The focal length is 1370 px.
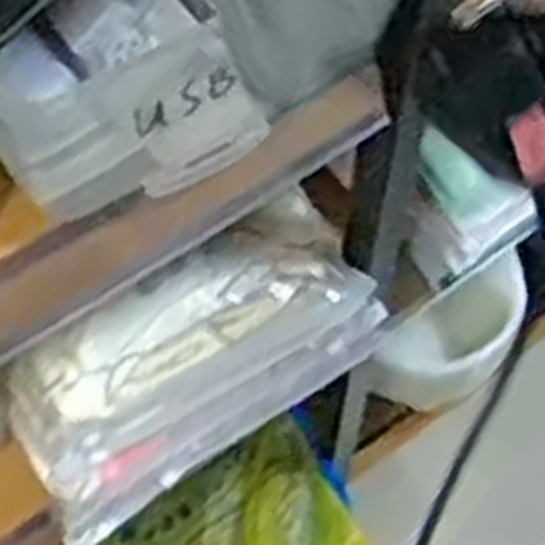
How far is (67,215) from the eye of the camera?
27.98 inches

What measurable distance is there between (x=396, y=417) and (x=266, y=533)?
208 mm

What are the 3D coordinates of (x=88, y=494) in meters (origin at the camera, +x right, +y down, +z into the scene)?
(-0.129, 0.155, 0.992)

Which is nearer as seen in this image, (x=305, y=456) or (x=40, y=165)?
(x=40, y=165)

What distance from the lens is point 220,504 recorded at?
1.405 meters

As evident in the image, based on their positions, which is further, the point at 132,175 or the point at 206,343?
the point at 206,343

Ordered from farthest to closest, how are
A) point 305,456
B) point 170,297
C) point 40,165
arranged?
point 305,456 → point 170,297 → point 40,165

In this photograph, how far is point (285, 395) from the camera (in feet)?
3.397

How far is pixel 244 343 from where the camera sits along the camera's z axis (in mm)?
983

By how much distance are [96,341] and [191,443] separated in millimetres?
114

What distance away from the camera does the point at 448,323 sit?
1.336 meters

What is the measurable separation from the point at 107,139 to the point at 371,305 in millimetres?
360

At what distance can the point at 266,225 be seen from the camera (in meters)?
0.990

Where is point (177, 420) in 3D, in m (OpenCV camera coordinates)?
(-0.067, 0.105, 0.991)

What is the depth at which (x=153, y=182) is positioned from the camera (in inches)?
28.03

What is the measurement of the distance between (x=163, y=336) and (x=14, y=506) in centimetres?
19.8

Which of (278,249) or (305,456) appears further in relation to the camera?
(305,456)

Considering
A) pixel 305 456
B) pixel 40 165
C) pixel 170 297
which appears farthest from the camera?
pixel 305 456

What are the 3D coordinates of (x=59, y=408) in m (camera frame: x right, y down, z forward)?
(-0.144, 0.092, 0.956)

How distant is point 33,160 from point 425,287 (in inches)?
18.45

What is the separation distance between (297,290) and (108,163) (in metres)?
0.296

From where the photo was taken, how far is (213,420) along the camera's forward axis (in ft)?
3.302

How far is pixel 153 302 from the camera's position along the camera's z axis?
3.108ft
